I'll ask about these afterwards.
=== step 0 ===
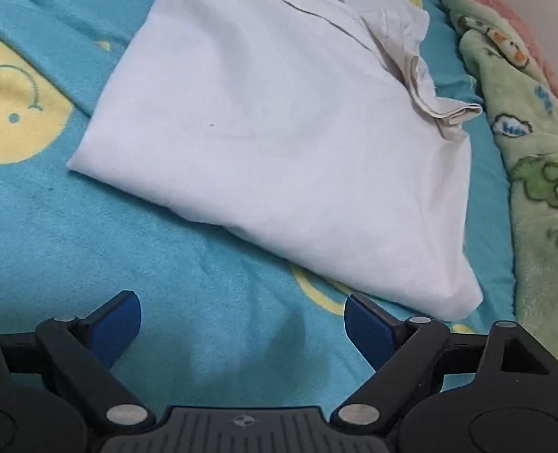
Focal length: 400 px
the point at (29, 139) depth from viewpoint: 15 cm.
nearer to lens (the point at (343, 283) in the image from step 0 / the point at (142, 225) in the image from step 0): The point at (142, 225) in the image from step 0.
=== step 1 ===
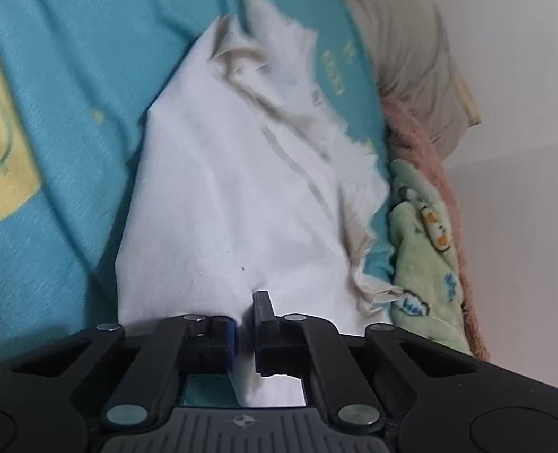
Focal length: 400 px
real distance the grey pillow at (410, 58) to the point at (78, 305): 98 cm.
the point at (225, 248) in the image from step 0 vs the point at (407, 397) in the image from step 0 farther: The point at (225, 248) in the image from step 0.
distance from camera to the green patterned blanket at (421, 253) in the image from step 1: 71 cm.
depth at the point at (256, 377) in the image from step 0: 18 cm.
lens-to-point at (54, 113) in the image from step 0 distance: 16 cm.
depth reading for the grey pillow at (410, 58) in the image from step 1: 90 cm.
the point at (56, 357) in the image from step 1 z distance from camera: 8 cm.
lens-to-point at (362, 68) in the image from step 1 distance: 83 cm.
